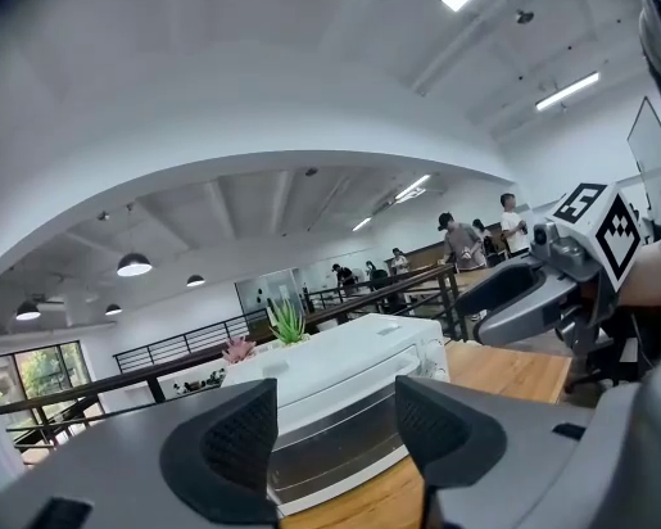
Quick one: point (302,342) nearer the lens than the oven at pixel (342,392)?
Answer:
No.
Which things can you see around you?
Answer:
White appliance, wooden table, spiky green plant, pink plant, railings, hanging lamps, people, cube with black-and-white markers
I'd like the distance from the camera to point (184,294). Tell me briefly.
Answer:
Point (184,294) lies at roughly 4721 millimeters from the camera.
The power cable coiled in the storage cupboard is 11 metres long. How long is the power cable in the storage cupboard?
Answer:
11 metres
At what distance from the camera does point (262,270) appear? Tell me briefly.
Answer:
Point (262,270) lies at roughly 5729 millimeters from the camera.
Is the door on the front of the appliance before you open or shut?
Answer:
Shut
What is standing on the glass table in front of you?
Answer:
The table is wooden, not glass, and a white appliance with a dark front stands on it.
